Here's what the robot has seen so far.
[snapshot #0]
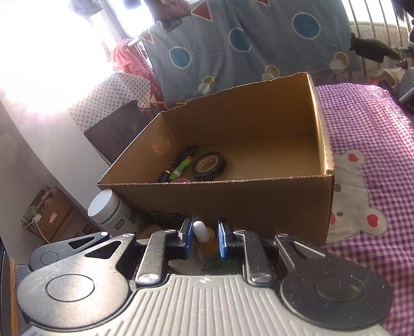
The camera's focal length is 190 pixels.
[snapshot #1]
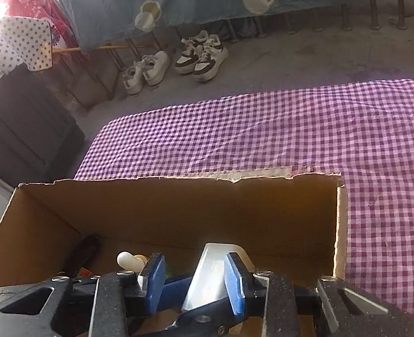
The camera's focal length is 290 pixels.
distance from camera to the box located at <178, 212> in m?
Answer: ~0.209 m.
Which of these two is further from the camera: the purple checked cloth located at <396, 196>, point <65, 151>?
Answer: Point <65, 151>.
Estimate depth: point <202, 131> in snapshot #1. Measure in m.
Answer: ~0.376 m.
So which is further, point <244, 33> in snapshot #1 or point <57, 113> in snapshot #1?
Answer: Point <244, 33> in snapshot #1.
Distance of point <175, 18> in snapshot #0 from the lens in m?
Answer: ~0.865 m.
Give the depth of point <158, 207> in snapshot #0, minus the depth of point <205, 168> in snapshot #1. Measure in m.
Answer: -0.106 m.
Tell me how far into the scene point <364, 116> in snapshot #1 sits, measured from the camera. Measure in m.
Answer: ~0.282 m.
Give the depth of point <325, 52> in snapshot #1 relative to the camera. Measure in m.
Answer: ~1.124 m.
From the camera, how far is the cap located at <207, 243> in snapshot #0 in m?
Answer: ~0.133 m.
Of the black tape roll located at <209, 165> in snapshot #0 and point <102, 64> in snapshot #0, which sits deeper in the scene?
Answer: Point <102, 64> in snapshot #0.
